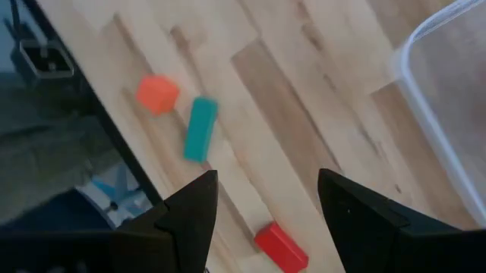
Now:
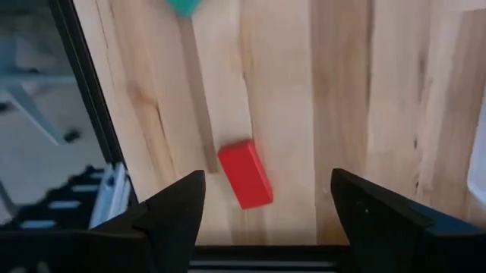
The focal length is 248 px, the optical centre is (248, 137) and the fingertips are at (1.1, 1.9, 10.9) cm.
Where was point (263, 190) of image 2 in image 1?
[296, 259]
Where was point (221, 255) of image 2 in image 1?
out of view
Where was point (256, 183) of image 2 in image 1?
[288, 254]
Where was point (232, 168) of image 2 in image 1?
[267, 247]
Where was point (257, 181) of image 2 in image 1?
[288, 252]
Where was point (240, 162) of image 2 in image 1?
[271, 240]
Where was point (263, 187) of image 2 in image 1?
[295, 256]
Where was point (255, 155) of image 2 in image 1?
[279, 232]
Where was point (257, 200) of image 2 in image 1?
[295, 267]
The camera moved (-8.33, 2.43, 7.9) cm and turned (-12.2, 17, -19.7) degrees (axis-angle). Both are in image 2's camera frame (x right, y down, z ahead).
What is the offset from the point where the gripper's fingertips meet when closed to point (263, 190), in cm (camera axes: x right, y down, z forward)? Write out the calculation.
In image 1: (296, 259)
Lens distortion: small
With the camera's turn undone = (296, 259) rotated by (12.2, -17, 19.7) degrees = (190, 196)
Shift in x = 190 - 263 = -73 px
Pixels from centre = 190 - 248 = -58 px
Depth = (focal length * move right - pixels from centre * move ahead) / shift = (248 * (-8.33) - (-58) * 7.9) / (-73) = (-2065.84 - (-458.2)) / (-73) = -1607.64 / (-73) = 22.0 cm
Right of the camera = (x - centre x) * depth / focal length = (263 - 248) * 22.0 / 248 = 1.3 cm
Down from the camera = (y - centre y) * depth / focal length = (190 - 137) * 22.0 / 248 = 4.7 cm
From the fingertips = (right, down, depth) - fingertips = (1.3, 4.7, 22.0) - (1.1, 1.9, 10.9) = (0.2, 2.8, 11.1) cm
Between the fingers? no
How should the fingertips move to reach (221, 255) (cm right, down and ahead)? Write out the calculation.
In image 1: out of view, so can't triangulate
Depth ~ 26.3 cm
Right of the camera = (x - centre x) * depth / focal length = (221 - 248) * 26.3 / 248 = -2.9 cm
Down from the camera = (y - centre y) * depth / focal length = (255 - 137) * 26.3 / 248 = 12.5 cm
From the fingertips = (right, down, depth) - fingertips = (-2.9, 12.5, 26.3) - (1.1, 1.9, 10.9) = (-4.0, 10.6, 15.4) cm
Between the fingers? no
